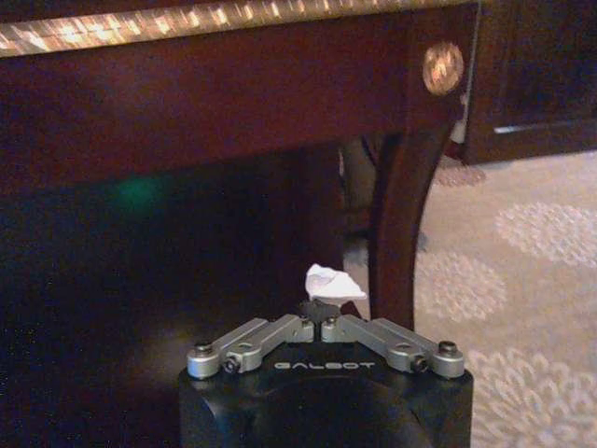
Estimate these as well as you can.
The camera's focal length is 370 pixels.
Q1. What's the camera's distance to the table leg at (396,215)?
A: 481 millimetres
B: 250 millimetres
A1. A

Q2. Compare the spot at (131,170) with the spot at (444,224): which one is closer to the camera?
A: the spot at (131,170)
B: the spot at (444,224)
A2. A

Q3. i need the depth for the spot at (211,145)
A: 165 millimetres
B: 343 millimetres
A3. B

